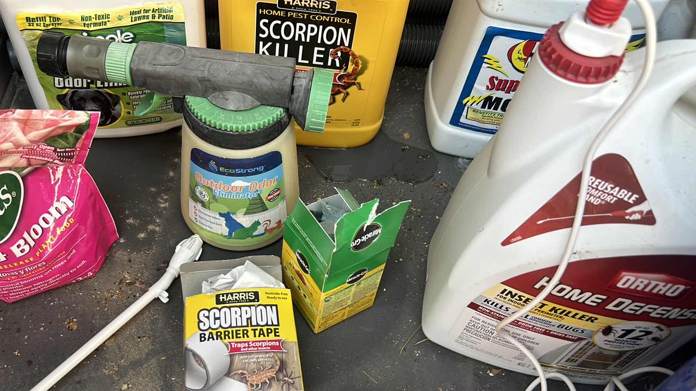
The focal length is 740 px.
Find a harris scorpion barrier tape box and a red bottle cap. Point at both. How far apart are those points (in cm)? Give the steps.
Harris scorpion barrier tape box: pixel (239, 343), depth ~ 50.9 cm
Red bottle cap: pixel (576, 60), depth ~ 40.6 cm
Gap in the image plane ~ 25.3 cm
Depth gap = 50.9 - 40.6 = 10.3 cm
Total distance = sqrt(gap in the image plane**2 + depth gap**2) = sqrt(25.3**2 + 10.3**2) = 27.3 cm
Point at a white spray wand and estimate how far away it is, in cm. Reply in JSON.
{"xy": [67, 365], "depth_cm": 54.0}
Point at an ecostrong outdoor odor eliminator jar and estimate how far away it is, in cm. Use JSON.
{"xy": [237, 173], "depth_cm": 54.1}
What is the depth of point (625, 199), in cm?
43.6
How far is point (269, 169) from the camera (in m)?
0.549
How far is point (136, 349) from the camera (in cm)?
57.4
